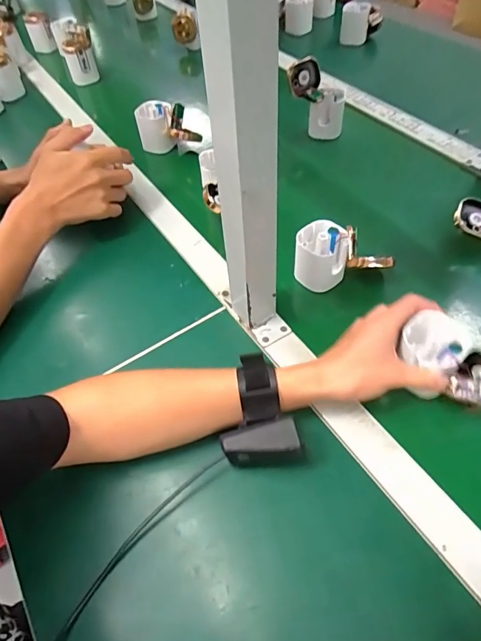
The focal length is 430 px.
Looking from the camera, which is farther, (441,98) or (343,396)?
(441,98)

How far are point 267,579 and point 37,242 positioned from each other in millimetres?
466

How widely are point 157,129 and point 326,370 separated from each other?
1.788 ft

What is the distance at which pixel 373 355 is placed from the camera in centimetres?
39.1

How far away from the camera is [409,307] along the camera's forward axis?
419mm

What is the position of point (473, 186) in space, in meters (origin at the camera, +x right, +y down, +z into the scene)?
(0.358, -0.205, 0.669)

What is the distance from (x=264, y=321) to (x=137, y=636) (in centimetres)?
31.8

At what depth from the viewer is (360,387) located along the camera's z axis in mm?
387

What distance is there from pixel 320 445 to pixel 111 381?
0.657ft

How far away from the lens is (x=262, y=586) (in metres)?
0.360

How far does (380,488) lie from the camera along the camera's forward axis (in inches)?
14.88

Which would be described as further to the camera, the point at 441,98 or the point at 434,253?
the point at 441,98

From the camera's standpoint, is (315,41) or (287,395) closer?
(287,395)

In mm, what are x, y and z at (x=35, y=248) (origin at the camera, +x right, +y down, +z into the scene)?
(-265, -92, 553)

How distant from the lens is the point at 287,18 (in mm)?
1018

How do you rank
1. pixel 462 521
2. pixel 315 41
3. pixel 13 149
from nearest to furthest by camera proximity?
1. pixel 462 521
2. pixel 13 149
3. pixel 315 41

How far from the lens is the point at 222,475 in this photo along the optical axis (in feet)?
1.306

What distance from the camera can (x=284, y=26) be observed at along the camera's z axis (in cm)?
103.2

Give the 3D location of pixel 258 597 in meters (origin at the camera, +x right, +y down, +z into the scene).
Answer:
(0.015, 0.230, 0.356)

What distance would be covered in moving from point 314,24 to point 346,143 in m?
0.526

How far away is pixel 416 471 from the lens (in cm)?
39.0

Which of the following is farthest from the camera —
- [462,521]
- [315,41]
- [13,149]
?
[315,41]
